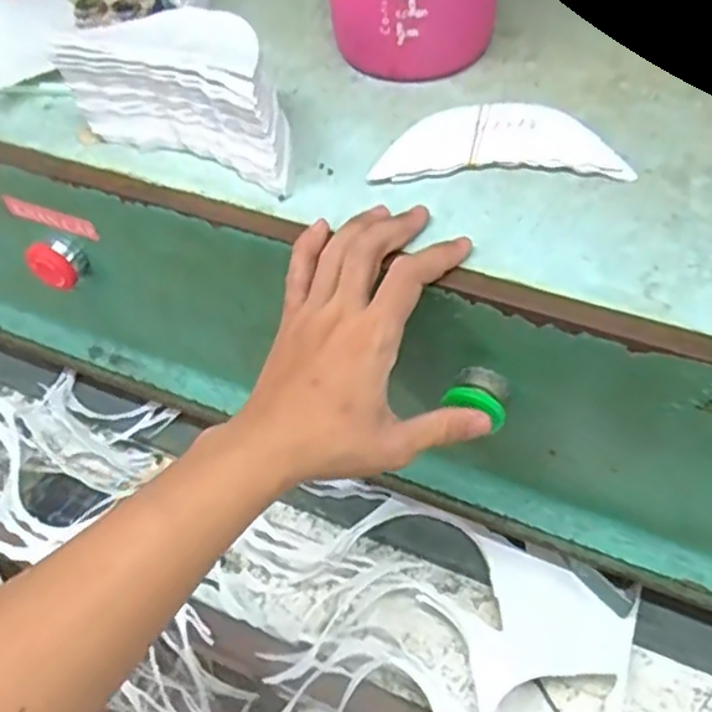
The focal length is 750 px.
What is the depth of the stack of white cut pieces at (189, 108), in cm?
46.6
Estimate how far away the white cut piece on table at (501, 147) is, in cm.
47.5
